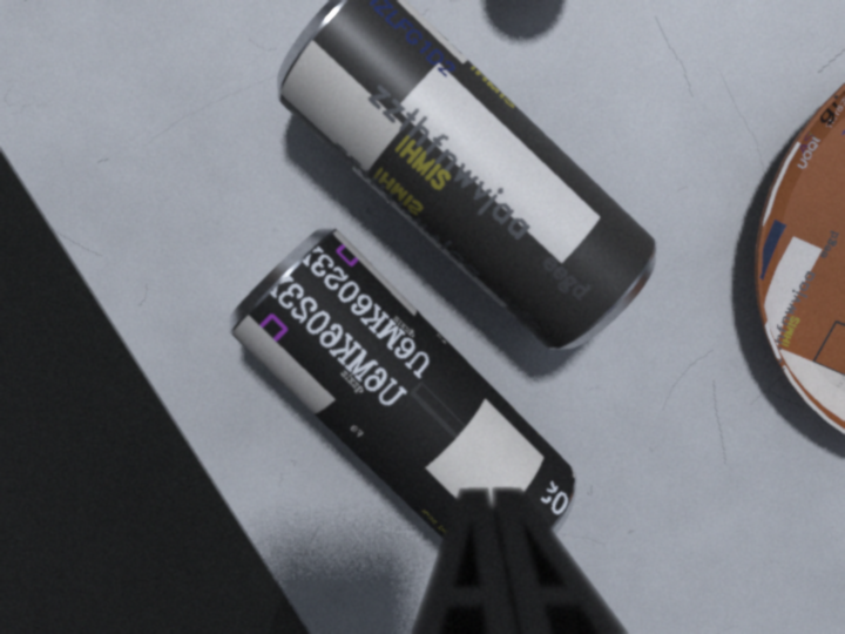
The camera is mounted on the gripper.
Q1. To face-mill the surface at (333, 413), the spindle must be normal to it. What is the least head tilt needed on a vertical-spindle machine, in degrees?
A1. 36°

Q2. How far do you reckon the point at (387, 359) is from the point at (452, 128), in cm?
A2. 7.7cm

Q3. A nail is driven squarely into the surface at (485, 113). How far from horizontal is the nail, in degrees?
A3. 51°

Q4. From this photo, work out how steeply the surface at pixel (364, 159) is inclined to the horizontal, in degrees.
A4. 50°

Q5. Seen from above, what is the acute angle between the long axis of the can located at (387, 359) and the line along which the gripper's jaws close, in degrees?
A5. 46°

